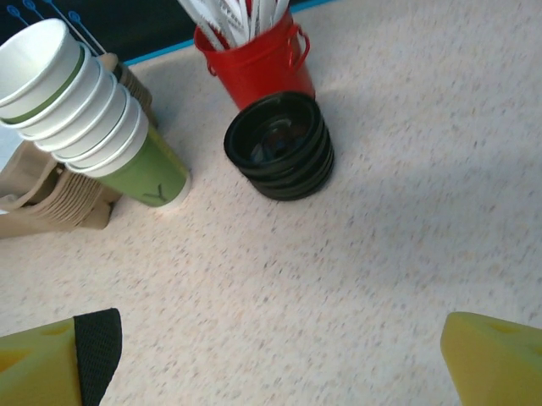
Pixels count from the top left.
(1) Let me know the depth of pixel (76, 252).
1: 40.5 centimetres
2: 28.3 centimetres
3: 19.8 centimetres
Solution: 1
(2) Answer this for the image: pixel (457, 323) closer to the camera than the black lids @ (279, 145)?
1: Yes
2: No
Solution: 1
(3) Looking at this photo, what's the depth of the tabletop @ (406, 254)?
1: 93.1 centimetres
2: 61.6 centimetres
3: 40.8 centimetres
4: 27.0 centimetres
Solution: 4
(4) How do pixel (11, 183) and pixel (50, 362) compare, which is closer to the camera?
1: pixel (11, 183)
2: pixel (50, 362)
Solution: 2
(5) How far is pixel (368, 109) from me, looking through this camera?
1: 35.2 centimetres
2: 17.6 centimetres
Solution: 1
